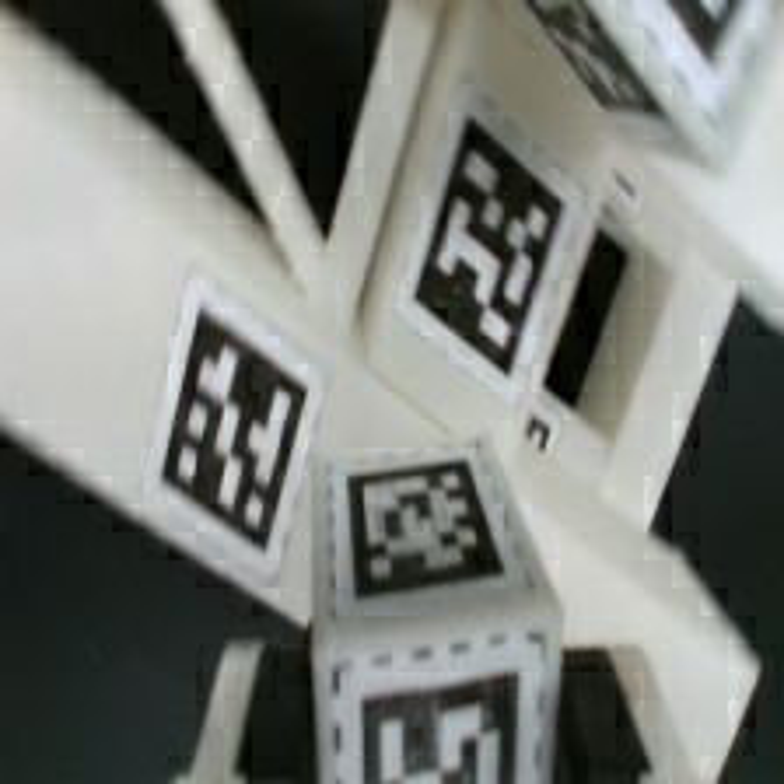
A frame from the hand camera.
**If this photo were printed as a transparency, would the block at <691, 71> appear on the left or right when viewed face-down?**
Left

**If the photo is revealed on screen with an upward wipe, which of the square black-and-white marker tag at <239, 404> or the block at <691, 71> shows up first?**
The square black-and-white marker tag

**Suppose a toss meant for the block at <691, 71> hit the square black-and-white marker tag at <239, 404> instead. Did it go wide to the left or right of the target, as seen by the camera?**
Left

